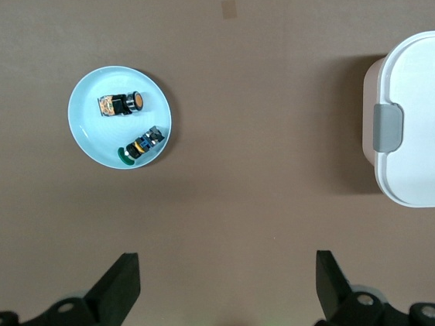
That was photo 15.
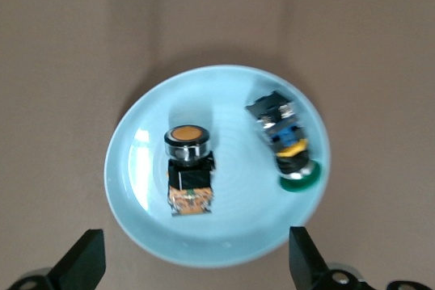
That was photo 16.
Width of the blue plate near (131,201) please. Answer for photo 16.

Side to side, the width of the blue plate near (131,201) is about 7 inches.

